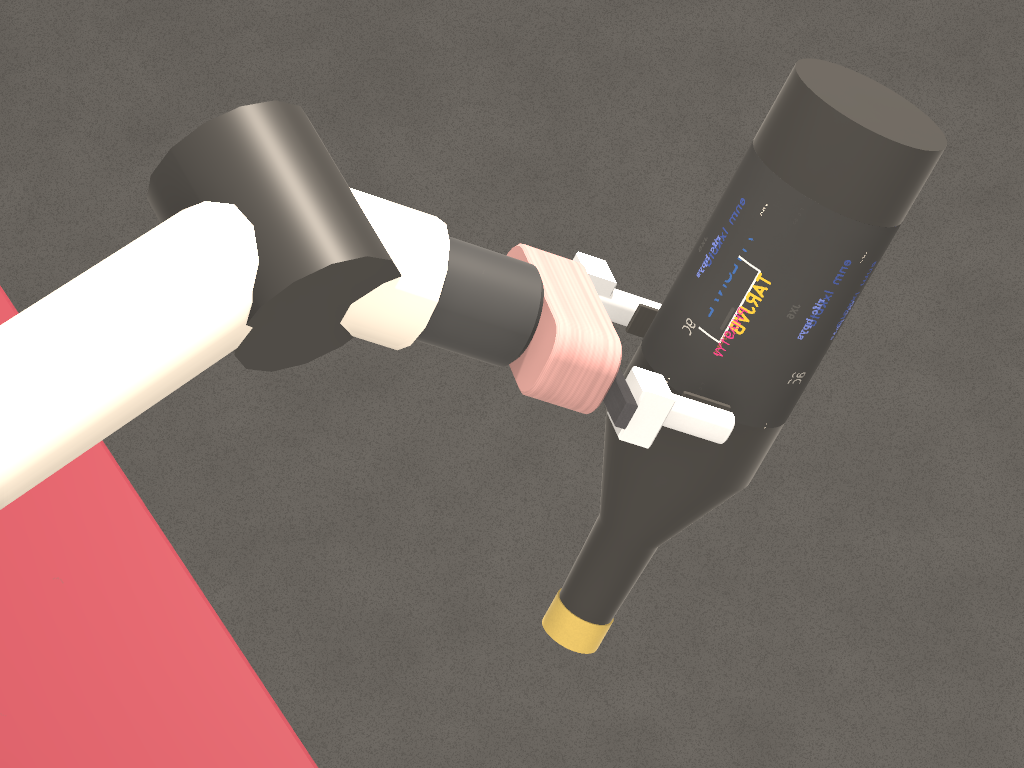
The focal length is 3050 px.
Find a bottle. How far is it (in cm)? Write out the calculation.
Location: (753, 316)
Edge pixels: (567, 648), (881, 85)
Size in the image = √((881 - 567)² + (648 - 85)²) = 645 px
True size ≈ 30.6 cm
Distance = focal length × true size / size in the image = 3050 × 30.6 / 645 = 144.7 cm
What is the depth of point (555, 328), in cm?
132.8
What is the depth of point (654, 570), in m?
2.566
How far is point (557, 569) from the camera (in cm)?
256.6
